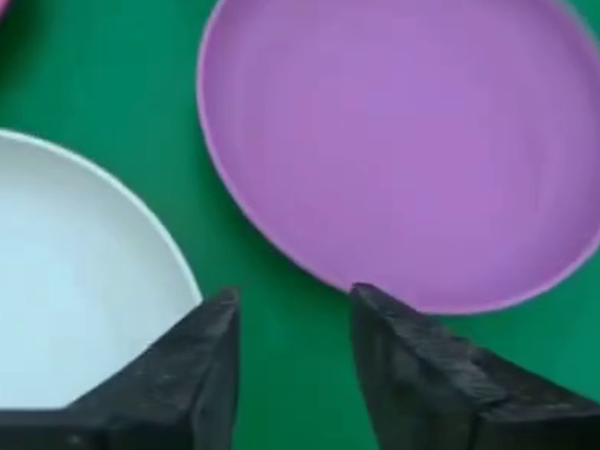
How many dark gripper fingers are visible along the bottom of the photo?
Two dark gripper fingers are visible.
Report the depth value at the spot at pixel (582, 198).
Roughly 0.238 m.
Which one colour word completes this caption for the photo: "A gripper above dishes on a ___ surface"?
Green
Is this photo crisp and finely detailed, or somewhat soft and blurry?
The photo is somewhat soft and blurry.
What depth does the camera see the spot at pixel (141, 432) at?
Approximately 0.042 m.
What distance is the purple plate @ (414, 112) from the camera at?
Around 0.250 m.
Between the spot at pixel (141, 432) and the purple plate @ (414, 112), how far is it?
Roughly 0.230 m in a straight line.
